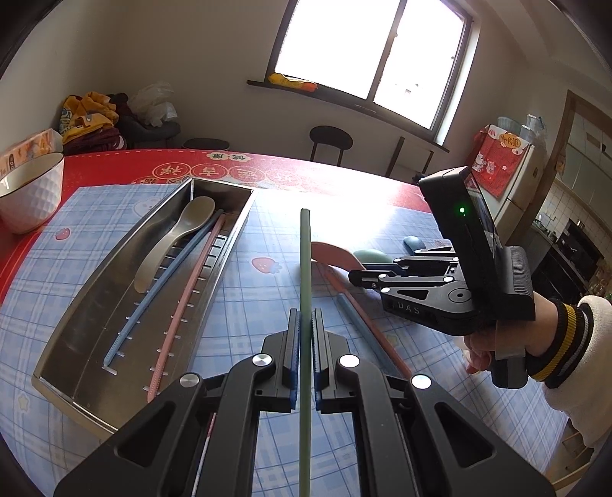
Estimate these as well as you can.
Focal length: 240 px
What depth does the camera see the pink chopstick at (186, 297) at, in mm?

177 mm

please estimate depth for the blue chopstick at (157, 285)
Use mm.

172 mm

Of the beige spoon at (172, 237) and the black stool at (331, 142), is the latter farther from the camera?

yes

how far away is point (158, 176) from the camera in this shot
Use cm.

33.4 cm

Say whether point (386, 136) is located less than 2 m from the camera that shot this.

yes

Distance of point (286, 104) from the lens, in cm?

105.4 cm

